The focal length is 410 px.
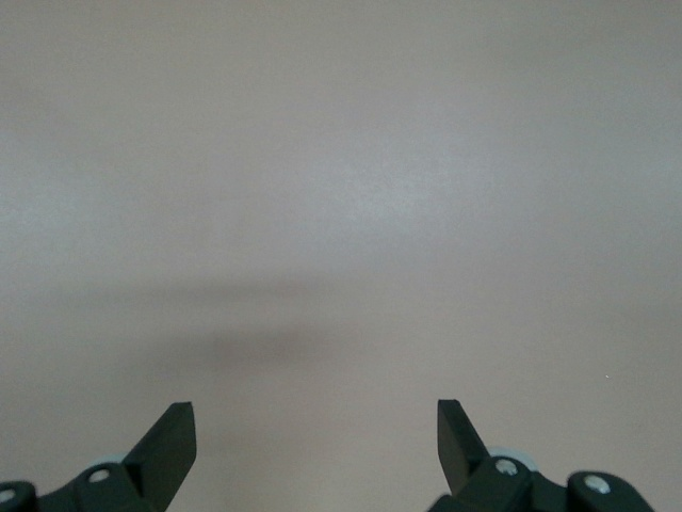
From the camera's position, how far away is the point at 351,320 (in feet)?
1.934

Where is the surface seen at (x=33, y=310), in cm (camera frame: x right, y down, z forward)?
(-43.5, 7.5, 57.3)

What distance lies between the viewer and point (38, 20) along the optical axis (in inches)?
21.45

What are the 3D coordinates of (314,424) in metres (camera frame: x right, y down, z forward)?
(-0.042, 0.242, 0.598)

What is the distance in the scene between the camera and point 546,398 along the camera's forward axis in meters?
0.607

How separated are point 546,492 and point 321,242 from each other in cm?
49.1

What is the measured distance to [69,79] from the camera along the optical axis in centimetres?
55.2

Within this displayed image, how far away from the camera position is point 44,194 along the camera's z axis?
0.562m

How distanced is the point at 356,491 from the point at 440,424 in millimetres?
545

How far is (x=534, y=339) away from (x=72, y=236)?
0.672 meters

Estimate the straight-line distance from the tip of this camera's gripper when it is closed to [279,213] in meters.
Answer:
0.435

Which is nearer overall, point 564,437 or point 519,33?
point 519,33

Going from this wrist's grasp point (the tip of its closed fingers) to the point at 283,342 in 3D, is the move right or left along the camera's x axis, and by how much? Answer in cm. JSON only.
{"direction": "left", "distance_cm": 7.4}

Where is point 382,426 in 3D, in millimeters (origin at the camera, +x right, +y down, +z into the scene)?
(56, 246, 602)

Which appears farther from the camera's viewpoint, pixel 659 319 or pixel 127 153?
pixel 659 319

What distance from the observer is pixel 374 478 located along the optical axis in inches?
23.91

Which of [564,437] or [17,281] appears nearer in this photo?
[17,281]

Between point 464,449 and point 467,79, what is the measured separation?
1.835 ft

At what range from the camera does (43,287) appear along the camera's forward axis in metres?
0.571

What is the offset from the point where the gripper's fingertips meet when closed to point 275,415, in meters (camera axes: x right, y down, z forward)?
(-0.088, 0.169, 0.432)

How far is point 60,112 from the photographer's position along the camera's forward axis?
55.5 cm

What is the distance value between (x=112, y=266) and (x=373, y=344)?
0.383 m

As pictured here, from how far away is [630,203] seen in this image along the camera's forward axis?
23.12 inches

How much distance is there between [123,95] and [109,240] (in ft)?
0.652

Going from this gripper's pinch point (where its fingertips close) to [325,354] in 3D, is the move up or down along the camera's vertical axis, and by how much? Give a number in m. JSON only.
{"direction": "down", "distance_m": 0.079}
